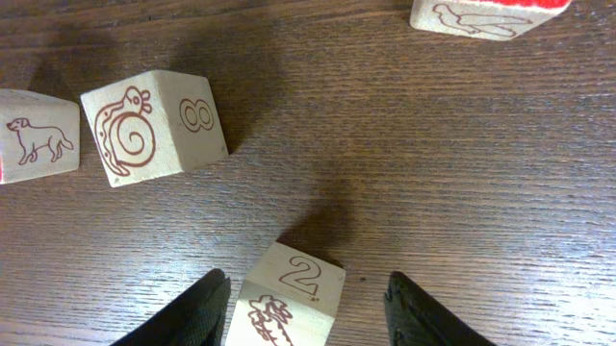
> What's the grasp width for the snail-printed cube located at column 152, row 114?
roughly 0.040 m
